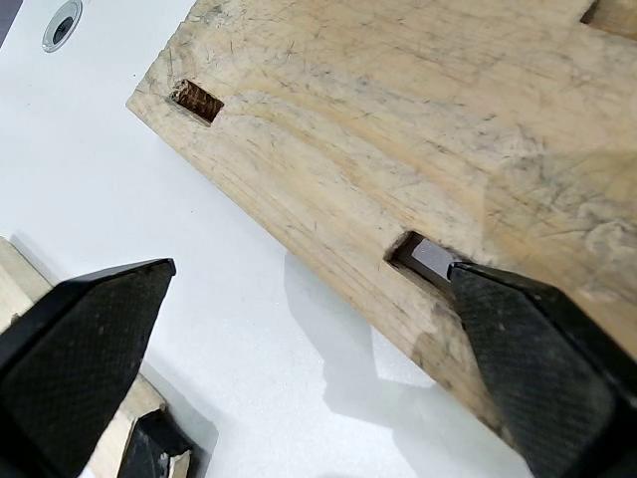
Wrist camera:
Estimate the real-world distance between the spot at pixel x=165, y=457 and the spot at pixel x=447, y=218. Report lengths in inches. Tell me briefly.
distance from the spot at pixel x=165, y=457 to the spot at pixel x=447, y=218 is roughly 5.7 in
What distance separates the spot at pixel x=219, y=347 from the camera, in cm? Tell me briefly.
In camera coordinates, the spot at pixel x=219, y=347 has a depth of 14.0 cm.
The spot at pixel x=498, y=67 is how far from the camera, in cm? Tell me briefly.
The spot at pixel x=498, y=67 has a depth from the camera of 10.0 cm.
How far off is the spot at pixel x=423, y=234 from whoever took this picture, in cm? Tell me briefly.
Relative to the camera, the spot at pixel x=423, y=234 sits at a depth of 10.1 cm.
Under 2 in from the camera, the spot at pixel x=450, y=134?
no
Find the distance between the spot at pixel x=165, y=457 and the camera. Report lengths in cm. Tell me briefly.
Measured from the camera, the spot at pixel x=165, y=457 is 12.5 cm away.
